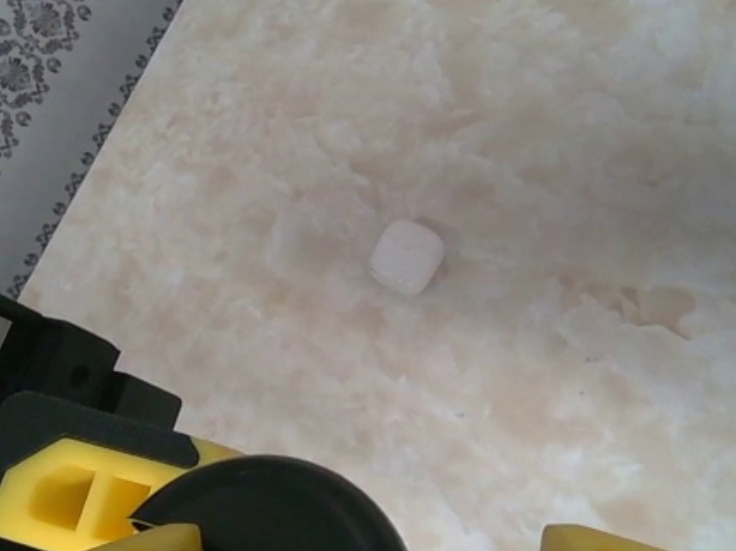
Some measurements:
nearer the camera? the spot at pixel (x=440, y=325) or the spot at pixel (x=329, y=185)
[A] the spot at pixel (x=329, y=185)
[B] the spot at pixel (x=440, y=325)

B

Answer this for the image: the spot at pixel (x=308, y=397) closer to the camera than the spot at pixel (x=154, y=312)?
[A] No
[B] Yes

B

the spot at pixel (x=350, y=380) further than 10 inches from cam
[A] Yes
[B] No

A

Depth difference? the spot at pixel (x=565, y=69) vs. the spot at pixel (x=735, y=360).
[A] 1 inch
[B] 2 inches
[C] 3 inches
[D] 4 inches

D

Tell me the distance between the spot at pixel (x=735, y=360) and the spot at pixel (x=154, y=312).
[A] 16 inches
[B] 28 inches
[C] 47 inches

A

